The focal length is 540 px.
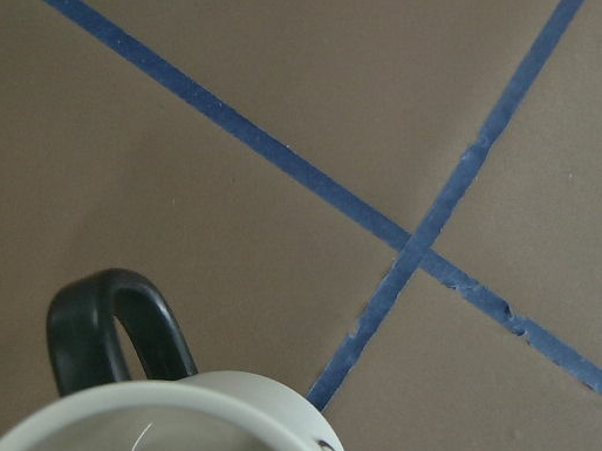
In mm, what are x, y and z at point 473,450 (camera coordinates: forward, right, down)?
(230, 74, 96)

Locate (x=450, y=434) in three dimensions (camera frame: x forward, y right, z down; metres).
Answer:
(0.230, 0.064, 0.089)

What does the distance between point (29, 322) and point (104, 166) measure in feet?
0.229

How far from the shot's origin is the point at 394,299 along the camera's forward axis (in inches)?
9.28

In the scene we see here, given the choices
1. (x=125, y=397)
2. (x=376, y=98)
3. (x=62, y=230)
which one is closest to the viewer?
(x=125, y=397)

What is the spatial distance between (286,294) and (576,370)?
0.439ft

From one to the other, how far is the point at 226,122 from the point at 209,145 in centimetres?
1.3

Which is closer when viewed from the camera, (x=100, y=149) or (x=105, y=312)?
(x=105, y=312)

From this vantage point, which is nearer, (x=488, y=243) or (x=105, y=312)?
(x=105, y=312)

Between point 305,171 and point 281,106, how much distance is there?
0.032 metres

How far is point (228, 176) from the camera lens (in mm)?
237

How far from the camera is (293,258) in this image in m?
0.235

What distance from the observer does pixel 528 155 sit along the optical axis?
0.824 ft

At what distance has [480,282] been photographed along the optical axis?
0.789 ft

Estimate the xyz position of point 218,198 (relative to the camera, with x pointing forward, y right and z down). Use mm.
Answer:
(235, -35, -12)

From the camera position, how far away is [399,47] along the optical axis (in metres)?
0.253

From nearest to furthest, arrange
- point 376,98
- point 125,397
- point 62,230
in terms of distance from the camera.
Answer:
point 125,397
point 62,230
point 376,98

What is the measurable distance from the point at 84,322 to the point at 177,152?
0.131 metres

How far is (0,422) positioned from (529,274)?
0.751ft

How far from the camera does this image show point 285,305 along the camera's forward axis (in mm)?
231

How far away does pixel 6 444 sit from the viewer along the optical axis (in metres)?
0.104

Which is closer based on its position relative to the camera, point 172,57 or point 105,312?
point 105,312

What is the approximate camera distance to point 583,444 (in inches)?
9.23
